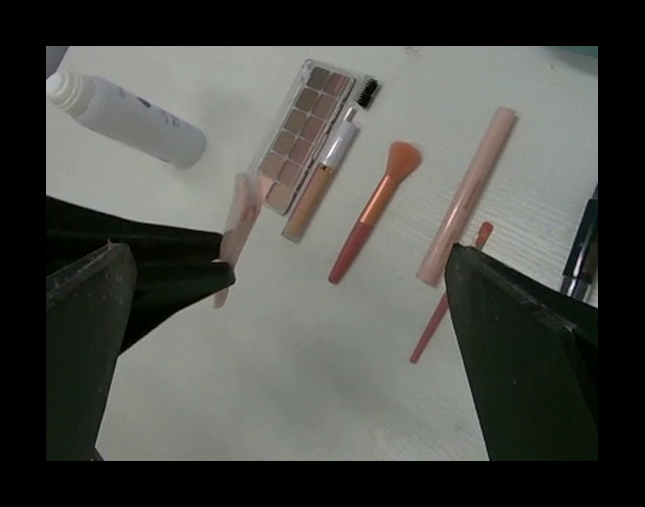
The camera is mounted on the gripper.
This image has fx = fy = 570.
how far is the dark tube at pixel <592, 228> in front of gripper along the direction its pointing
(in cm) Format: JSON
{"estimate_cm": 11.1}
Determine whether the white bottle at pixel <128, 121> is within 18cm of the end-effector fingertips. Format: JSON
{"estimate": false}
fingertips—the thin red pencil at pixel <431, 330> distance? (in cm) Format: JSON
{"estimate_cm": 25.8}
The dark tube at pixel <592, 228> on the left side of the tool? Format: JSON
{"estimate": false}
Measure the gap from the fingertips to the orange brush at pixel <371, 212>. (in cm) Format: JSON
{"estimate_cm": 27.5}
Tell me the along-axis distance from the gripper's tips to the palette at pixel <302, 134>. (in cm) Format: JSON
{"estimate_cm": 25.9}
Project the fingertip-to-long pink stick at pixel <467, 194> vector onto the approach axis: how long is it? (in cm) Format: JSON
{"estimate_cm": 15.9}
